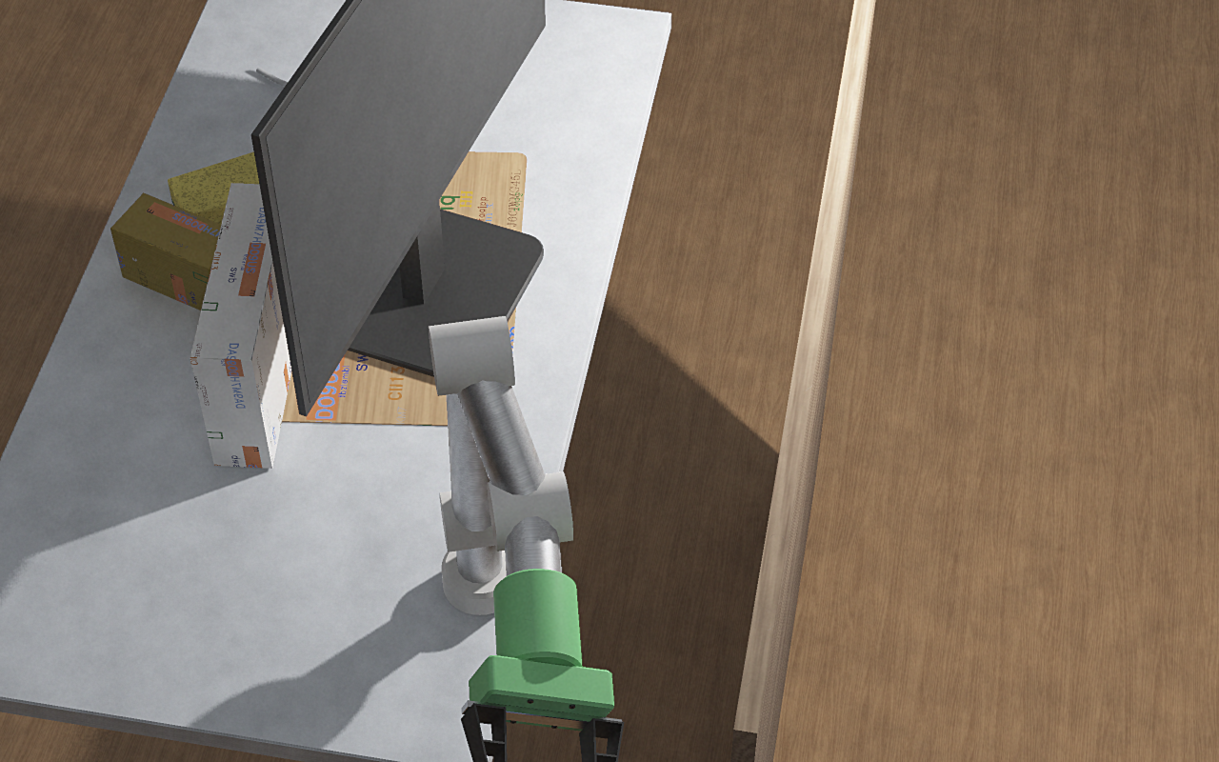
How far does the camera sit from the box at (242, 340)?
2.09 meters
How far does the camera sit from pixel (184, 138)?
2.51 meters
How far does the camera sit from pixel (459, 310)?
2.33 meters
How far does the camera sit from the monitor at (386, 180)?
2.09 meters
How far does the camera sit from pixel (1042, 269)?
3.62 meters
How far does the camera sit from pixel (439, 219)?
2.30 meters
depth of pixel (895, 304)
3.57 meters
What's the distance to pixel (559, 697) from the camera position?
1.64 meters
